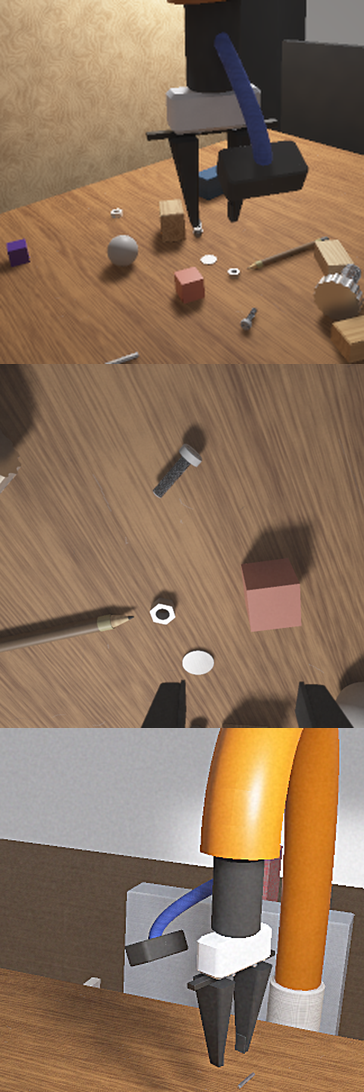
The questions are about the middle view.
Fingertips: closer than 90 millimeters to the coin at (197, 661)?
no
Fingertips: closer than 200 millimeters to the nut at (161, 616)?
yes
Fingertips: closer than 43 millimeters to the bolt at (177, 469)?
no
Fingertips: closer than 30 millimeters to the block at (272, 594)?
no
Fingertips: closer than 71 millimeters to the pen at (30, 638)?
no
